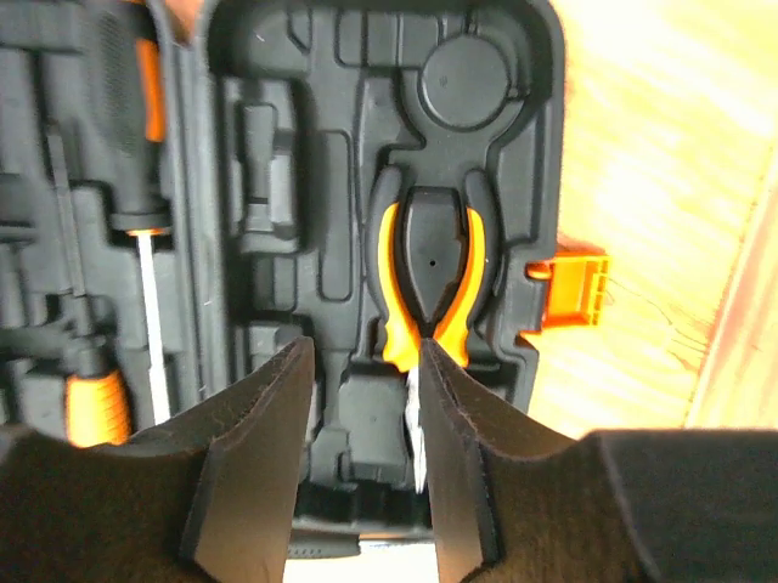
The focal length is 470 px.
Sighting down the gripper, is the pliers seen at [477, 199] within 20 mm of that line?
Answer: No
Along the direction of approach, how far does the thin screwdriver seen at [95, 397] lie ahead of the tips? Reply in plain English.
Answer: I'd say 29 mm.
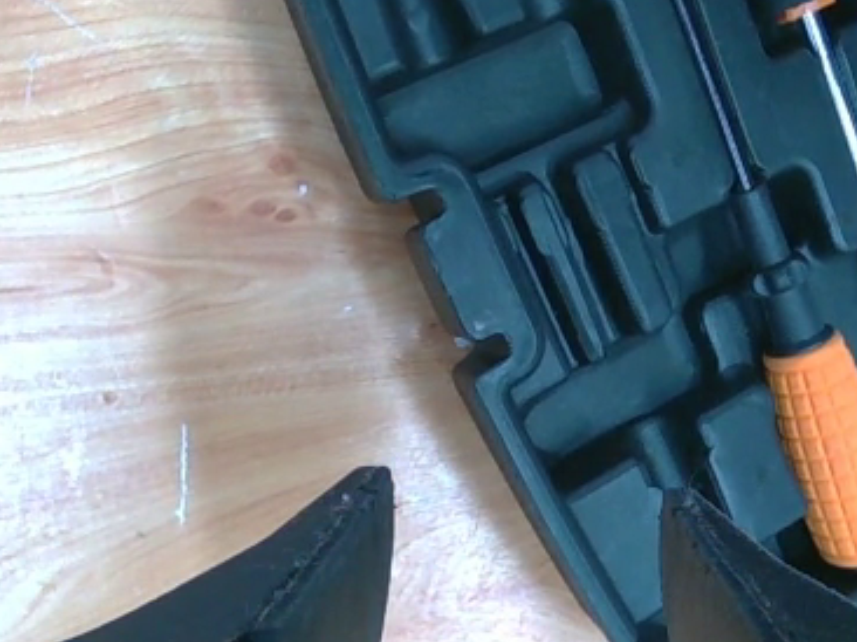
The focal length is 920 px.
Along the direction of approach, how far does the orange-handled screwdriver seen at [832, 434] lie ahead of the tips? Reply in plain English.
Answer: I'd say 57 mm.
